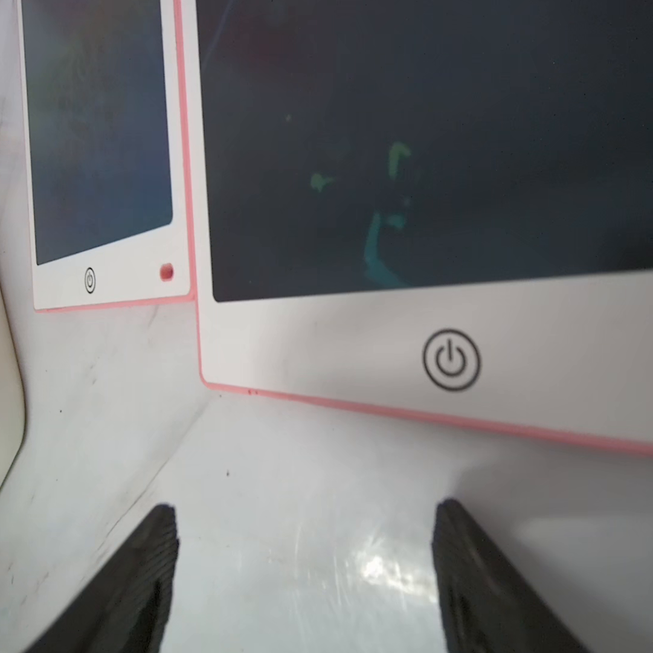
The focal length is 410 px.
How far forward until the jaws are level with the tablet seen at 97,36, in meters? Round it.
That'd be 0.17 meters.
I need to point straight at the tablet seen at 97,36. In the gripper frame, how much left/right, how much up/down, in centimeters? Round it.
Go 10 centimeters to the left and 11 centimeters up.
